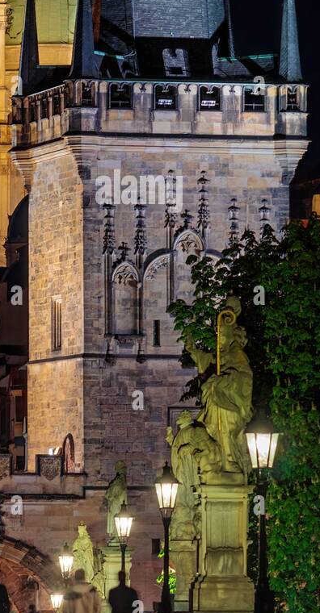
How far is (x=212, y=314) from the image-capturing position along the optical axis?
241 ft

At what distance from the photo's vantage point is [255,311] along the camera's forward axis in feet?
230

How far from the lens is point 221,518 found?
48.4 meters

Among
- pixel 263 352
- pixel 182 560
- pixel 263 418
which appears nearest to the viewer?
pixel 263 418

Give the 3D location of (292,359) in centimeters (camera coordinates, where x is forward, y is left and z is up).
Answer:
(6412, -257, -103)

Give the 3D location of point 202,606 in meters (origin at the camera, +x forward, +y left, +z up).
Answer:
(48.50, -0.62, -4.40)

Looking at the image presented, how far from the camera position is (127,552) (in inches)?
3038

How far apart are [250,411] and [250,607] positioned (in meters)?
3.04

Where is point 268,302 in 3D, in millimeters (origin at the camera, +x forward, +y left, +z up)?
(66720, -2197, 74)

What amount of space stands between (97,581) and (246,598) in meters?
25.8

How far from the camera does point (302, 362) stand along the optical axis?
63.7 metres

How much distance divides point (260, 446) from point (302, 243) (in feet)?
70.6

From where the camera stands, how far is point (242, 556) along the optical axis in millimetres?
48390

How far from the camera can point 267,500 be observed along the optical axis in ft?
205

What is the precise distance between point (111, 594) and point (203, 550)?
3863 millimetres

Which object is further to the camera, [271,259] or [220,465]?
[271,259]

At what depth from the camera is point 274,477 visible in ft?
205

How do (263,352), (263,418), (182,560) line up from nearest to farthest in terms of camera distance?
(263,418) < (182,560) < (263,352)

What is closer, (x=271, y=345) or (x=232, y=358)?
(x=232, y=358)

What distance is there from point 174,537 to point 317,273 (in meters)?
8.48

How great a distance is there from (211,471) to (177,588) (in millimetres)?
7044

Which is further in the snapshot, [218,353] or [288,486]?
[288,486]

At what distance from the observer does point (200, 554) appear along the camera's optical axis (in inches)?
1926
